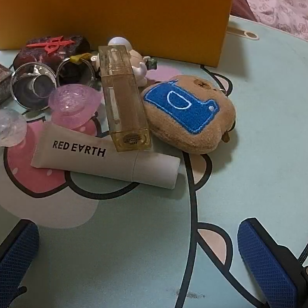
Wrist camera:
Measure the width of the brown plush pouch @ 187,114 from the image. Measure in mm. 52 millimeters
